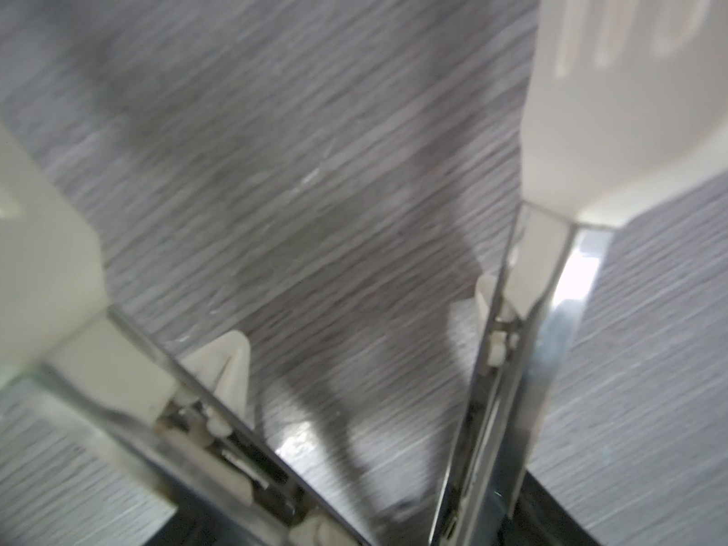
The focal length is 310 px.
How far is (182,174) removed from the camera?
0.08 meters

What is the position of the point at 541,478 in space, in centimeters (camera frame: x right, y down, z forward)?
(6.4, 6.9, 10.7)

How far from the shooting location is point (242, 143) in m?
0.08

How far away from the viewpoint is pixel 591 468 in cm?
10.6

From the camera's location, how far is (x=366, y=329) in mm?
92

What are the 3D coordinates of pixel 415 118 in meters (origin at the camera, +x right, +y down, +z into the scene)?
(0.013, -0.037, 0.079)

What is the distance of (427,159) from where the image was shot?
0.267 feet

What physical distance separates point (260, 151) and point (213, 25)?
27 millimetres

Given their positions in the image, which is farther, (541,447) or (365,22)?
(541,447)

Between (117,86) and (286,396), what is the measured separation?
0.289ft

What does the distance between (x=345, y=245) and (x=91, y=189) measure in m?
0.07

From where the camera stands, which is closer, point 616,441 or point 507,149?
point 507,149

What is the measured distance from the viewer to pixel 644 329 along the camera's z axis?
0.310 ft

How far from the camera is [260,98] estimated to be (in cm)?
7.7

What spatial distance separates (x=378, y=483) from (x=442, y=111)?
0.11 m

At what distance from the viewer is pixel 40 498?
10.2 cm

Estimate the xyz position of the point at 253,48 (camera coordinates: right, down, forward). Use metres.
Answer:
(-0.026, -0.050, 0.075)

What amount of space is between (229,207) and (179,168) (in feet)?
0.05

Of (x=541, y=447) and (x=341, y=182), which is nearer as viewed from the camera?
(x=341, y=182)

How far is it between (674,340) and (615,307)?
0.03 m

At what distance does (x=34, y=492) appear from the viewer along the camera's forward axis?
0.333 feet
